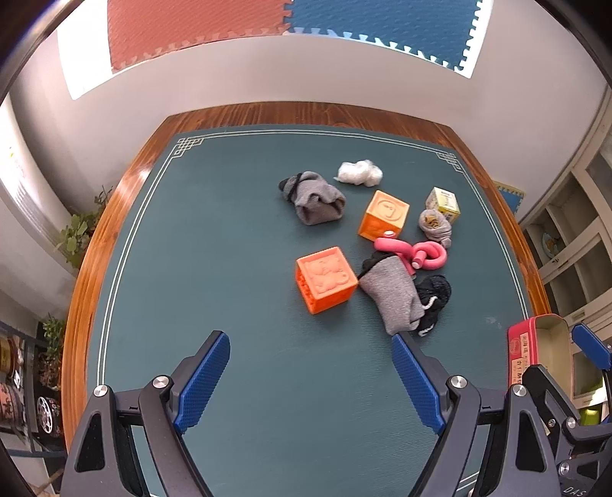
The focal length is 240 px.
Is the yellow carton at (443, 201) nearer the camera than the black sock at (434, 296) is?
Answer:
No.
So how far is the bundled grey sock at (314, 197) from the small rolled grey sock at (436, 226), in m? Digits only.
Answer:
0.203
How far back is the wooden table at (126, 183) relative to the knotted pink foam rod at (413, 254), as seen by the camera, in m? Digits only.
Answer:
0.087
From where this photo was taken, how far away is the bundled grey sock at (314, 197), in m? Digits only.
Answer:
0.306
